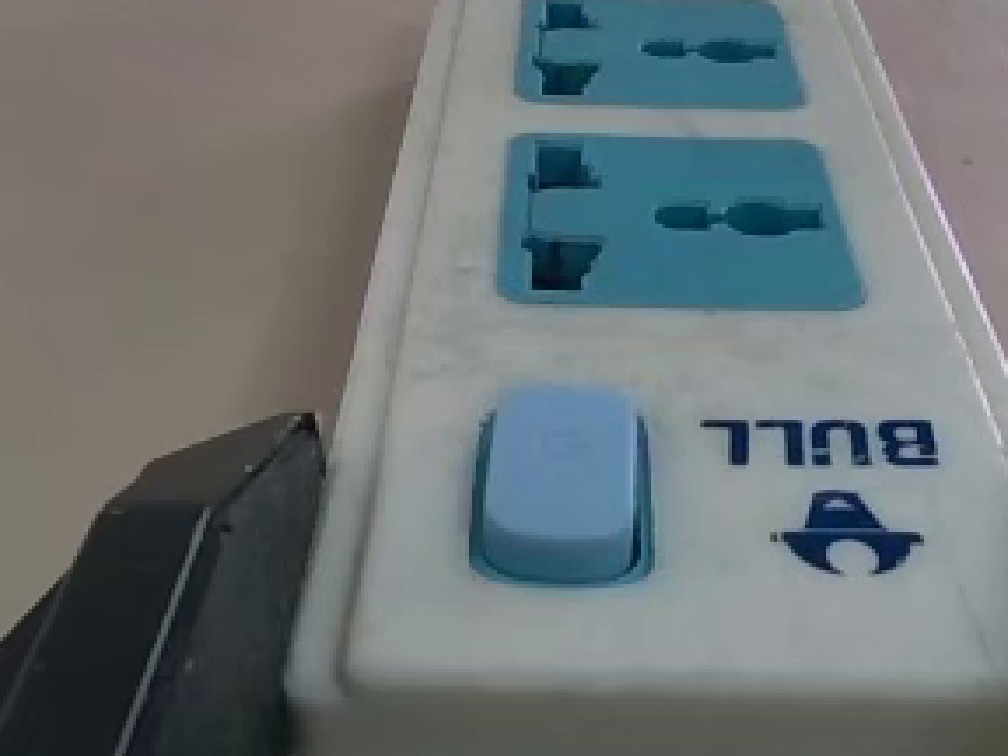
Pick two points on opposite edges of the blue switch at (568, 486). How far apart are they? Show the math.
Physical size ≈ 1.2 cm
Opposite edges: (474, 486), (645, 486)
Apparent size = 645 - 474 = 171 px
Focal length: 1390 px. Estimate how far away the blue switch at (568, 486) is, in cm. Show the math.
Depth = focal length * physical size / apparent size = 1390 * 1.2 / 171 = 9.8 cm
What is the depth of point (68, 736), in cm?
6.5
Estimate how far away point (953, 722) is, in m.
0.084
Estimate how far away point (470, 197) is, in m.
0.139
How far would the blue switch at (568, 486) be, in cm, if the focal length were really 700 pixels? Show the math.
Depth = focal length * physical size / apparent size = 700 * 1.2 / 171 = 4.9 cm
